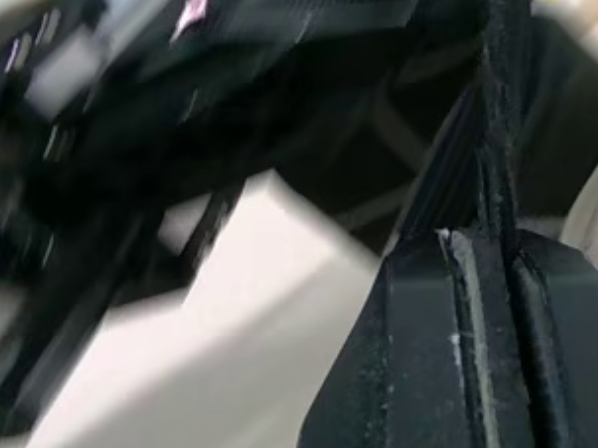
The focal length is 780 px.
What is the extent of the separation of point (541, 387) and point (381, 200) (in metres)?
0.093

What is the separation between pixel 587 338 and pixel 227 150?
8.8 centimetres

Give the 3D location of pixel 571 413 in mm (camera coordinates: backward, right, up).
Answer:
(-59, 21, -15)

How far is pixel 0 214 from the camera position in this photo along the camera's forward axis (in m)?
0.161

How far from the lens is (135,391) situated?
34.9 cm

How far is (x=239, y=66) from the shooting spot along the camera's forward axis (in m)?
0.128

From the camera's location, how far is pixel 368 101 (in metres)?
0.127

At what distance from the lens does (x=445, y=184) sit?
0.110 metres

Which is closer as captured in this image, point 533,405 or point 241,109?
point 533,405

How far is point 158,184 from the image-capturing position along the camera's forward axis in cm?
15.1

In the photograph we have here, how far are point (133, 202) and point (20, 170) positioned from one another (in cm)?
2.3

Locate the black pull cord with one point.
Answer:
(512, 58)

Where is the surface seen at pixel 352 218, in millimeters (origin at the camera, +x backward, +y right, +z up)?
(-159, 11, 1)

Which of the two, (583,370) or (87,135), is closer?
(583,370)

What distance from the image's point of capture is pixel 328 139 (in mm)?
137

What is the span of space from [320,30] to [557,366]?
0.072m

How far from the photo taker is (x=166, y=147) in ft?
0.467
